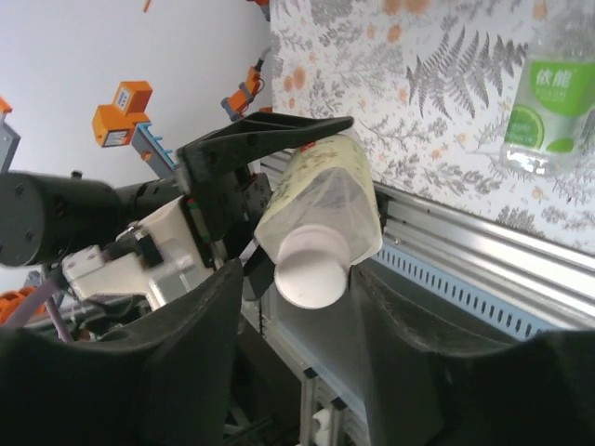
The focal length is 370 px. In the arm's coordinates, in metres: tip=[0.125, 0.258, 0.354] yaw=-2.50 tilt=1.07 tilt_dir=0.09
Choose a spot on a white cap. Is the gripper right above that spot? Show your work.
White cap: pixel (311, 269)
Going straight down, the gripper lands at: (295, 268)
Gap right in the image ~ 0.007 m
Gap up in the image ~ 0.001 m
Image right, in the arm's axes = (cos(yaw), sin(yaw)) = (cos(-2.50), sin(-2.50)) = (-0.801, -0.598)
Image up, in the arm's axes = (-sin(yaw), cos(yaw)) = (0.598, -0.801)
Move = gap right * image right + gap up * image up = 0.007 * (-0.801, -0.598) + 0.001 * (0.598, -0.801) = (-0.005, -0.005) m
Goal = tip + move = (0.125, 0.258) + (-0.005, -0.005) = (0.120, 0.253) m
Distance to move = sqrt((-0.005)**2 + (-0.005)**2) = 0.007 m
Lined up (within 0.02 m)? 0.007 < 0.02, so yes
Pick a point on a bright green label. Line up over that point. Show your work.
Bright green label: pixel (548, 101)
Going straight down, the gripper lands at: (295, 268)
Gap right in the image ~ -0.047 m (measured in the arm's xy plane; from this camera angle, the point appears right of the landing spot)
Gap up in the image ~ 0.053 m
Image right, in the arm's axes = (cos(yaw), sin(yaw)) = (cos(-2.50), sin(-2.50)) = (-0.801, -0.598)
Image up, in the arm's axes = (-sin(yaw), cos(yaw)) = (0.598, -0.801)
Move = gap right * image right + gap up * image up = -0.047 * (-0.801, -0.598) + 0.053 * (0.598, -0.801) = (0.069, -0.014) m
Goal = tip + move = (0.125, 0.258) + (0.069, -0.014) = (0.194, 0.244) m
Distance to move = sqrt(0.069**2 + (-0.014)**2) = 0.070 m
Lined up before moving (within 0.02 m)? 0.070 >= 0.02, so no
